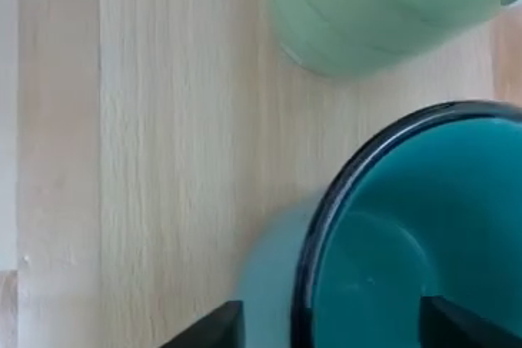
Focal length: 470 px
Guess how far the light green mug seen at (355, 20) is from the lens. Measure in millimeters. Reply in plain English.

The light green mug seen at (355, 20) lies at roughly 174 millimeters from the camera.

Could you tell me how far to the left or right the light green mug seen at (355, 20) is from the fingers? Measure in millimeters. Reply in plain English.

The off-center distance of the light green mug seen at (355, 20) from the gripper centerline is 15 millimeters to the right.

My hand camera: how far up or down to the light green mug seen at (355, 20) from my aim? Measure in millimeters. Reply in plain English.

For the arm to point straight at the light green mug seen at (355, 20), its up/down shift in the gripper's own frame is 73 millimeters up.

